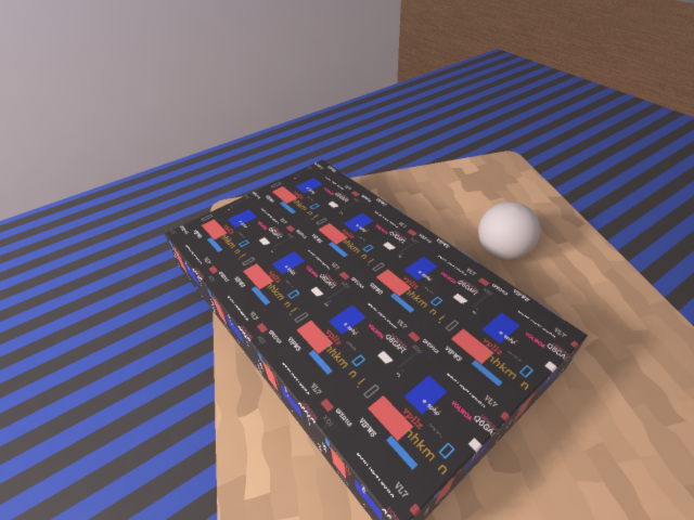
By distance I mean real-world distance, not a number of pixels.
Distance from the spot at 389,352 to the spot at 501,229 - 13cm
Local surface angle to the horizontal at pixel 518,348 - 0°
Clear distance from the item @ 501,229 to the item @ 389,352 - 4cm
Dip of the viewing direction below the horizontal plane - 45°
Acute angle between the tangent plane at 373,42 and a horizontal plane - 90°
